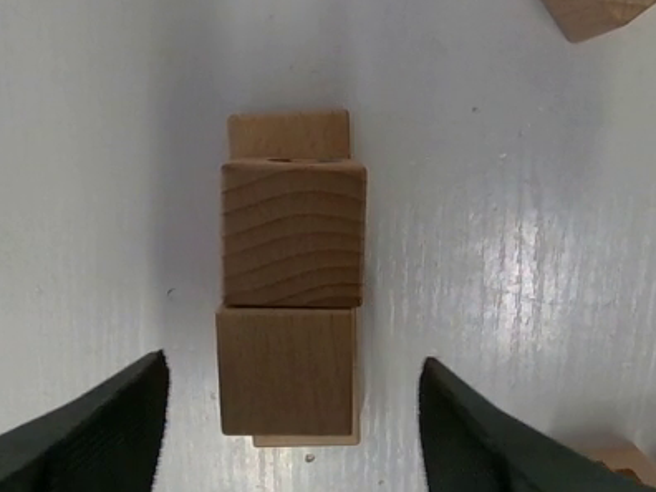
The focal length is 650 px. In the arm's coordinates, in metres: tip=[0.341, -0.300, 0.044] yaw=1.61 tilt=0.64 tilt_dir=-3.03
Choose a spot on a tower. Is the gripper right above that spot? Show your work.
Tower: pixel (294, 232)
Where the gripper would land: (289, 367)
Gap right in the image ≈ 0.002 m
Gap up in the image ≈ 0.033 m
Image right, in the arm's axes = (cos(yaw), sin(yaw)) = (cos(1.61), sin(1.61)) = (-0.039, 0.999)
Image up, in the arm's axes = (-sin(yaw), cos(yaw)) = (-0.999, -0.039)
Move = gap right × image right + gap up × image up = 0.002 × (-0.039, 0.999) + 0.033 × (-0.999, -0.039) = (-0.033, 0.001) m
Target = tip + move = (0.341, -0.300) + (-0.033, 0.001) = (0.308, -0.299) m
Length of the move = √((-0.033)² + 0.001²) = 0.033 m
Lined up (within 0.02 m)? 0.033 ≥ 0.02, so no
